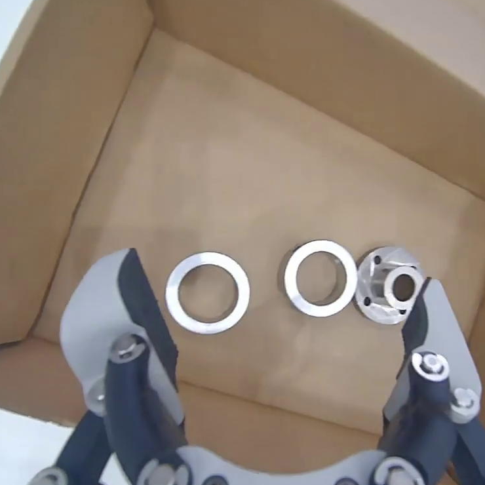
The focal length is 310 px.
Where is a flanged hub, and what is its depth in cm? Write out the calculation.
Position in the image: (372, 303)
Edge pixels: (369, 318), (403, 250)
Apparent span = √((403 - 369)² + (318 - 250)²) = 76 px
Actual span ≈ 5.5 cm
Depth = focal length × actual span / apparent span = 310 × 5.5 / 76 = 22.4 cm
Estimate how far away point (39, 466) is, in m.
0.178
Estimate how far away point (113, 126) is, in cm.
18.2
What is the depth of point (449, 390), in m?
0.080
